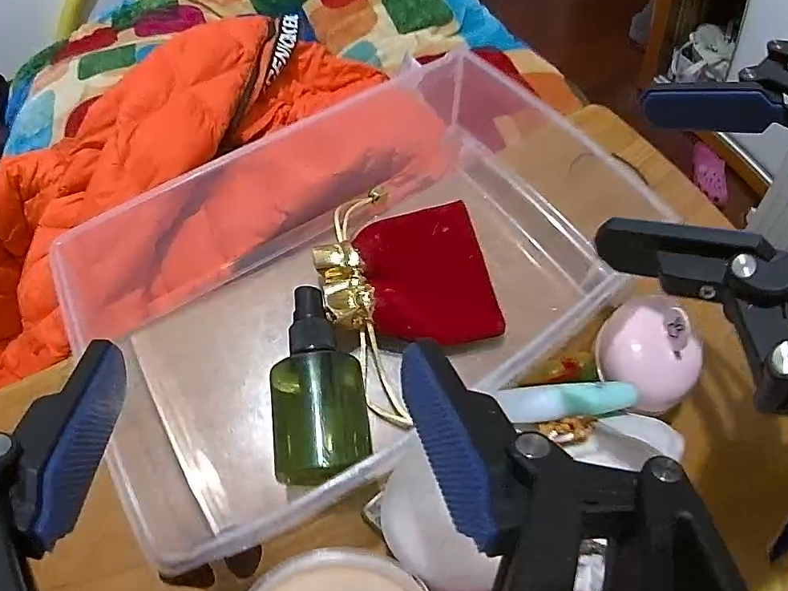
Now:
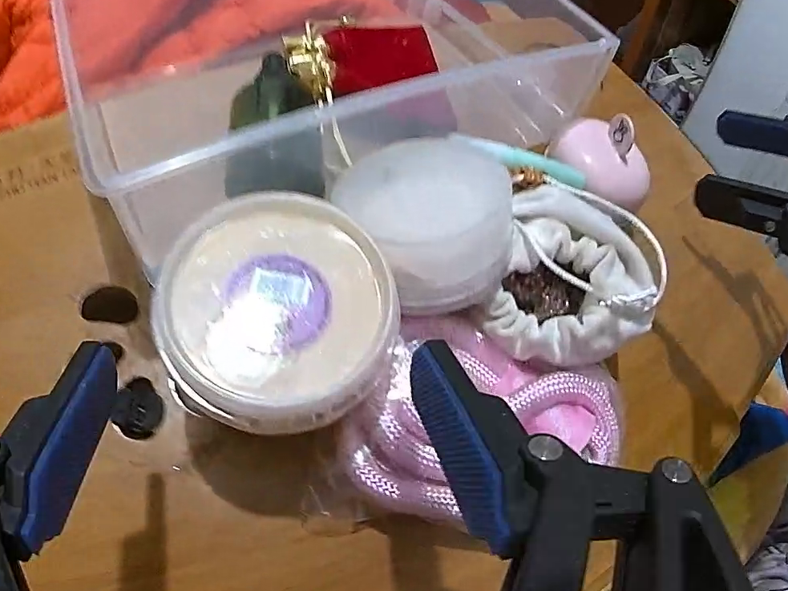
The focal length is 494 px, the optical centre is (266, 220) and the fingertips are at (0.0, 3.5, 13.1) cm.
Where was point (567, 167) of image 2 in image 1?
[619, 386]
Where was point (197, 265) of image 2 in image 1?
out of view
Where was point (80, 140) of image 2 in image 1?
[124, 495]
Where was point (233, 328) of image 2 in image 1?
out of view
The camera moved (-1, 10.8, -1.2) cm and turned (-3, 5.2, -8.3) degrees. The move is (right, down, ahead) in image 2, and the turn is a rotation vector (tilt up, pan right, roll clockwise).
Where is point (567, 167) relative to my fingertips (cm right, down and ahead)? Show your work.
Match in image 1: (619, 386)
Lens distortion: too large to triangulate
Depth ≈ 19.2 cm
Right of the camera ≈ 13.6 cm
Down from the camera ≈ -2.4 cm
From the fingertips = (right, down, depth) − fingertips = (13.6, -2.4, 19.2) − (0.0, 3.5, 13.1) = (13.6, -5.9, 6.1) cm
Between the fingers? no
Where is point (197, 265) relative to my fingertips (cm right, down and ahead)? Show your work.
Match in image 1: out of view, so can't triangulate
Depth ≈ 13.6 cm
Right of the camera = (x − centre x) × depth / focal length = (197 − 266) × 13.6 / 494 = -1.9 cm
Down from the camera = (y − centre y) × depth / focal length = (265 − 220) × 13.6 / 494 = 1.2 cm
From the fingertips = (right, down, depth) − fingertips = (-1.9, 1.2, 13.6) − (0.0, 3.5, 13.1) = (-1.9, -2.3, 0.5) cm
Between the fingers? no
